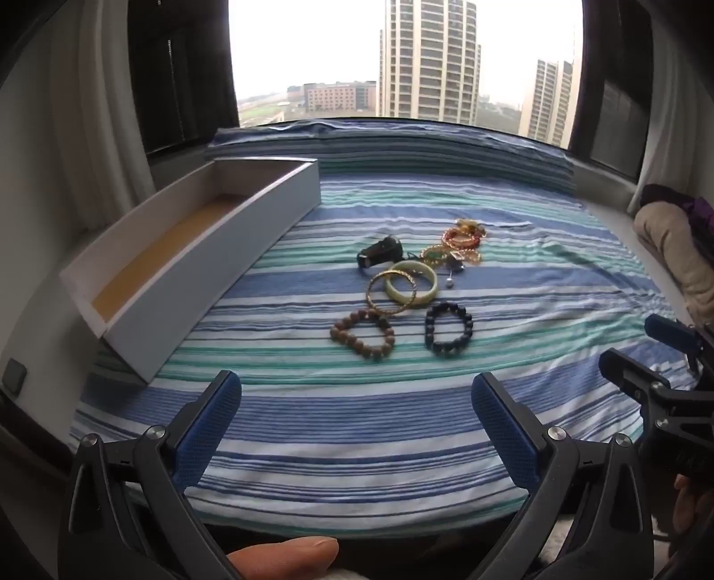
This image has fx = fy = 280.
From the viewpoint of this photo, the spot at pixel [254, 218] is 38 cm away.
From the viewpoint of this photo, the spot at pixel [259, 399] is 25 cm away.
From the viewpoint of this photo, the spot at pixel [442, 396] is 26 cm away.
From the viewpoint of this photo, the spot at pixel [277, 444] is 22 cm away.
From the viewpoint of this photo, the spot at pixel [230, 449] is 21 cm away.
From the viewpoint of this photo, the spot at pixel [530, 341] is 30 cm away.
